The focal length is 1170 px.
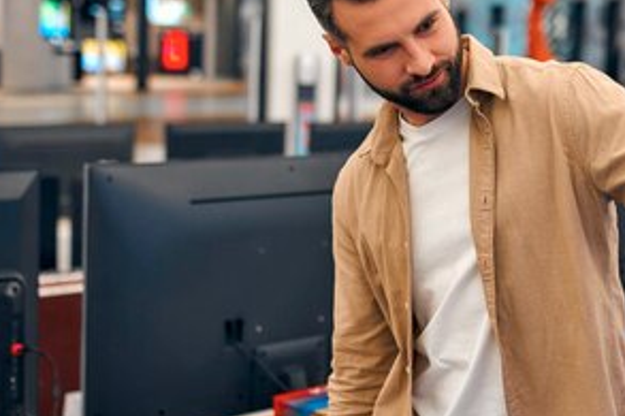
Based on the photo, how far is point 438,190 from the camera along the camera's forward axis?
150 centimetres

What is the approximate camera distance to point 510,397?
1441 millimetres

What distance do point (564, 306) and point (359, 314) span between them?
31 cm

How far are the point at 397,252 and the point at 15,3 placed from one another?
18243mm

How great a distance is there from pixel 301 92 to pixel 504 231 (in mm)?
5666

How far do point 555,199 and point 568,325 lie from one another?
0.52 feet

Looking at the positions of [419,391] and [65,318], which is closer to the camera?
[419,391]

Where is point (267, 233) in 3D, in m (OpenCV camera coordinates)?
(-0.08, 0.04, 2.04)

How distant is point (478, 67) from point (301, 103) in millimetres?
5625

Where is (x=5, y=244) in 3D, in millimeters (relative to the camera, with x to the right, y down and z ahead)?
(-468, 56, 1863)

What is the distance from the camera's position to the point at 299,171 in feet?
6.94

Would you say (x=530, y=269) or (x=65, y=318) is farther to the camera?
(x=65, y=318)

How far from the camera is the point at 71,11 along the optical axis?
1049 centimetres

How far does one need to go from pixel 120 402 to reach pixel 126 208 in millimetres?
308

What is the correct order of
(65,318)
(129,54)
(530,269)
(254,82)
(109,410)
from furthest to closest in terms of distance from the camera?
(129,54)
(254,82)
(65,318)
(109,410)
(530,269)

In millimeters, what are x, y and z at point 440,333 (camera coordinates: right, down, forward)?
(166, 163, 1508)

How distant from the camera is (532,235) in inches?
56.3

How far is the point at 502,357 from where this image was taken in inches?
57.0

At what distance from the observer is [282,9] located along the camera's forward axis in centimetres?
704

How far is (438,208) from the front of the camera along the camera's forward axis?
150 cm

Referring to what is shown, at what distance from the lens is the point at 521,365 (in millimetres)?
1444

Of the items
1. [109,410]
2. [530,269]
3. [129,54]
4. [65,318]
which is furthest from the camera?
[129,54]

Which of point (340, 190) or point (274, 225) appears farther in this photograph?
point (274, 225)
